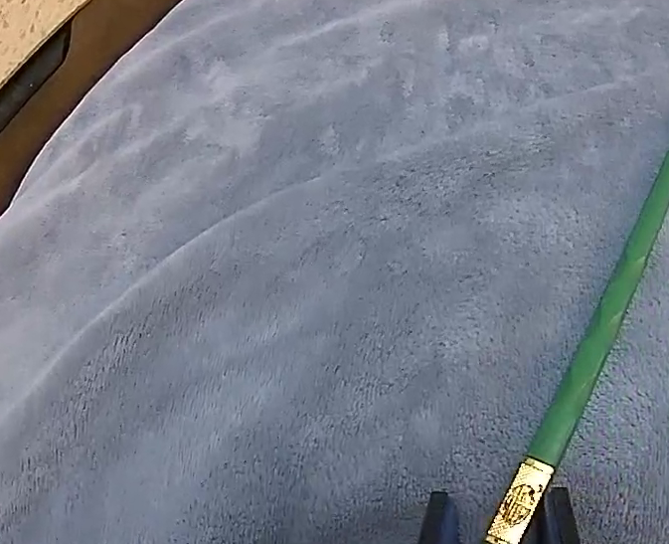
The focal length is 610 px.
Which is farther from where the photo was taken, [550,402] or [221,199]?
[221,199]

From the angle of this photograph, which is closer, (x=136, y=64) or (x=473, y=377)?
(x=473, y=377)

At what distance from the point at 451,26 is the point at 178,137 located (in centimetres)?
10.6

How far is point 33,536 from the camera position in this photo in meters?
0.13

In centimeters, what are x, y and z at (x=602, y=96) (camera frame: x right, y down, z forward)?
(8.3, -5.9, 17.8)

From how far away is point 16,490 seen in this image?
14.1 cm

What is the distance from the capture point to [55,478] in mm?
141

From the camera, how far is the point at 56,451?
14.5 centimetres

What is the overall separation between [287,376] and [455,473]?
0.150 ft

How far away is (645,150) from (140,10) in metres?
0.29

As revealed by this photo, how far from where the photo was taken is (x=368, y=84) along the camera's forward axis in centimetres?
20.1

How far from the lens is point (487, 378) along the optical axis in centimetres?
13.2

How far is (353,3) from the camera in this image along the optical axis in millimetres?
237

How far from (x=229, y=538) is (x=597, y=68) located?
181 millimetres

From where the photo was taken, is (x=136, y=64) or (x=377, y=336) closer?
(x=377, y=336)

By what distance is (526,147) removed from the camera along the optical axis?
170mm

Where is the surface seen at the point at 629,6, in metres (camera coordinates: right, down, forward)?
(0.110, -0.111, 0.209)

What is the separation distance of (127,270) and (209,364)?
46 mm

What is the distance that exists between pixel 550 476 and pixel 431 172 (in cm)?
9.1

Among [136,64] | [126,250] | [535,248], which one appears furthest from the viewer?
[136,64]

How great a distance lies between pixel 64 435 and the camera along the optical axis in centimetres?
14.7

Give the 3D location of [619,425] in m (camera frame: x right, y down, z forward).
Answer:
(0.061, 0.033, 0.118)

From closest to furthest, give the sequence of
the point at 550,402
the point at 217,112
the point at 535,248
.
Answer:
the point at 550,402
the point at 535,248
the point at 217,112
